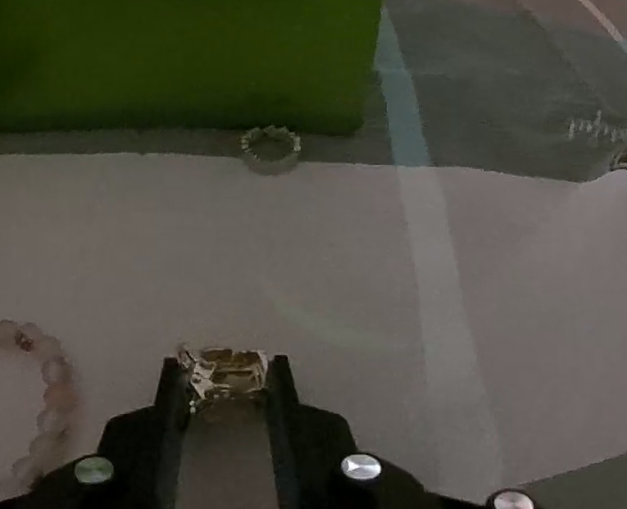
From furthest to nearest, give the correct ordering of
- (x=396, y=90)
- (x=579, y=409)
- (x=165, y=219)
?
1. (x=396, y=90)
2. (x=165, y=219)
3. (x=579, y=409)

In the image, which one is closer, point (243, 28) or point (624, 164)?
point (243, 28)

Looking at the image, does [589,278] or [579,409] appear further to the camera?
[589,278]

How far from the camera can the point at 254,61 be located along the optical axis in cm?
16.6

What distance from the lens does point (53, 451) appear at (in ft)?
0.369

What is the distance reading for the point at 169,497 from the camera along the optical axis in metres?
0.074

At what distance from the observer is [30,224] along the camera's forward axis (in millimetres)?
155

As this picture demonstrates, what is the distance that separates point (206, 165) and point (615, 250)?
165 millimetres

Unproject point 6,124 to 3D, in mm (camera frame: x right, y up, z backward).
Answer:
(-127, 55, -178)

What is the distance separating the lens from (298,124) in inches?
7.54

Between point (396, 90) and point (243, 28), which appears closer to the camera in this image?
point (243, 28)

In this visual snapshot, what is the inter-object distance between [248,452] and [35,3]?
15.6cm

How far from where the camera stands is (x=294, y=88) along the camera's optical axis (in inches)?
6.95

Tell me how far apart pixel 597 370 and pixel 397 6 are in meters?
0.231

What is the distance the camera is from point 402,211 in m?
0.176

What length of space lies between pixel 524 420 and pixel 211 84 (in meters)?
0.153

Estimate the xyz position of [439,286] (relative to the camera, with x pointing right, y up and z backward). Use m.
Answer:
(0.041, -0.010, -0.159)

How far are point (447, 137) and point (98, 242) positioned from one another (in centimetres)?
14.4

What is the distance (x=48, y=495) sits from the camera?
65 millimetres

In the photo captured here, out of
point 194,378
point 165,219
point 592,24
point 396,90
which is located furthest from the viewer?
point 592,24

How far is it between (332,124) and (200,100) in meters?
0.051

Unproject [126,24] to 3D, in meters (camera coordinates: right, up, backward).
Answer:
(-0.060, 0.078, -0.148)

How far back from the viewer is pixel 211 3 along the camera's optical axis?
0.479ft
